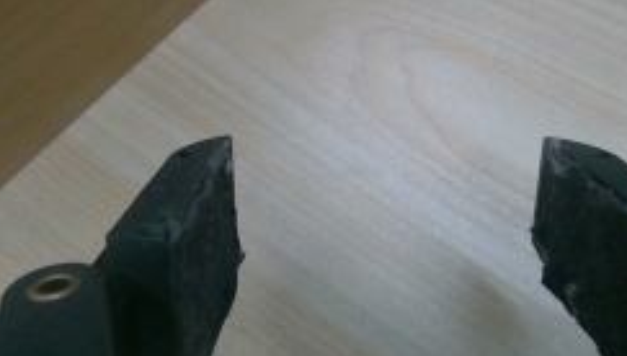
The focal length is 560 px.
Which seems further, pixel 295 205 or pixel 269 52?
pixel 269 52

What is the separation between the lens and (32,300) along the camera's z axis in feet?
0.212

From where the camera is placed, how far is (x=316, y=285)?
0.120 meters

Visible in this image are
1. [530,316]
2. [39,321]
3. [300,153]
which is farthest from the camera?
[300,153]

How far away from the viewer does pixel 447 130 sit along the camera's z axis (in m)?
0.135

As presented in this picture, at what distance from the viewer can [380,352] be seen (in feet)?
0.370

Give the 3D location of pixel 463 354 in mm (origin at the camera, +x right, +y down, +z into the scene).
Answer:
(29, 34, 111)

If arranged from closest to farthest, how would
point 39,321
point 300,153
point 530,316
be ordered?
point 39,321, point 530,316, point 300,153

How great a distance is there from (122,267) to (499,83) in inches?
4.21

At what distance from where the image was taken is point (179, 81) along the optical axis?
0.146 metres

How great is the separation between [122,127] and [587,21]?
12.7 cm

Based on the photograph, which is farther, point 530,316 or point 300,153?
point 300,153

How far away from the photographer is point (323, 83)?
5.65 inches

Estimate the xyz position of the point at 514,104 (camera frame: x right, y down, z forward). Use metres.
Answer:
(0.051, -0.019, 0.138)

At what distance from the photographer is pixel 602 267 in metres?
0.075

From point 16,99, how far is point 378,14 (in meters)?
0.093

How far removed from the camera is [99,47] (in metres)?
0.135

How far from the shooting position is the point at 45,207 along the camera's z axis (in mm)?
131

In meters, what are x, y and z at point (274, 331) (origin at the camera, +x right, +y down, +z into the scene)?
(-0.008, 0.031, 0.116)

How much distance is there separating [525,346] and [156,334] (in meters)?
0.075

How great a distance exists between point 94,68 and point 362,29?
0.070 meters

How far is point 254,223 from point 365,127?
36mm
